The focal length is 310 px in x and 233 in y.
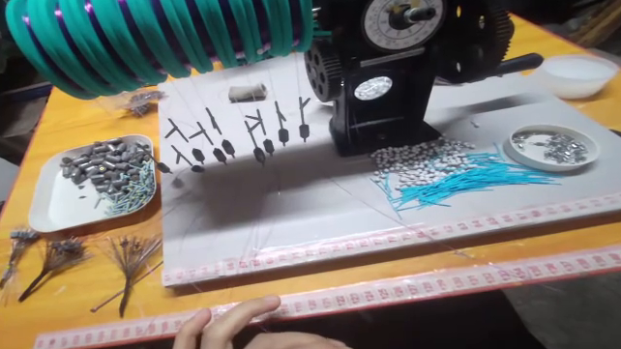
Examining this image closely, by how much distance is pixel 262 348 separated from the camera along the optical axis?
180 mm

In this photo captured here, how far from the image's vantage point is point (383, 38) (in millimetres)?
203

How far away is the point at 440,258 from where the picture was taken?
262 millimetres

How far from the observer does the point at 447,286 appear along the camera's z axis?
25.0 cm

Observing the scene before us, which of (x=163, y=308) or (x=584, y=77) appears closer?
(x=163, y=308)

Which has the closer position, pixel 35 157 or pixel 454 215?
pixel 454 215

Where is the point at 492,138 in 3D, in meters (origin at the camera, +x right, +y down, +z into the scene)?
(0.151, -0.043, 0.311)

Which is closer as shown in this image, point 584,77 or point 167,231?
point 167,231

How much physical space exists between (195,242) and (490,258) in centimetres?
21.7

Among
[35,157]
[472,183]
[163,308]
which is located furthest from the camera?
[35,157]

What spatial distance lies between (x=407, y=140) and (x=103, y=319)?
0.32 metres

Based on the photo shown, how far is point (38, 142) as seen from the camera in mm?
341

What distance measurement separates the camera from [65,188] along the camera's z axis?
0.971 ft

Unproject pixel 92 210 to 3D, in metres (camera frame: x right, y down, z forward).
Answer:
(-0.224, 0.051, 0.279)

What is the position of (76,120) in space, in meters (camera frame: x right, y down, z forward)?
(-0.326, -0.100, 0.364)

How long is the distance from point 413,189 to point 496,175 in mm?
64

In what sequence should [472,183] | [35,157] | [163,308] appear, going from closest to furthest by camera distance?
[163,308] → [472,183] → [35,157]

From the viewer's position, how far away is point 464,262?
261 mm

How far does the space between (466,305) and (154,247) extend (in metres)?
0.31

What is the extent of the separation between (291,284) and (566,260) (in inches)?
7.39

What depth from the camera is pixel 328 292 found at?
0.24 metres

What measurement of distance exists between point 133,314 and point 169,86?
0.34 meters

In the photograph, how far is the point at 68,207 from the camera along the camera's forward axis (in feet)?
0.92
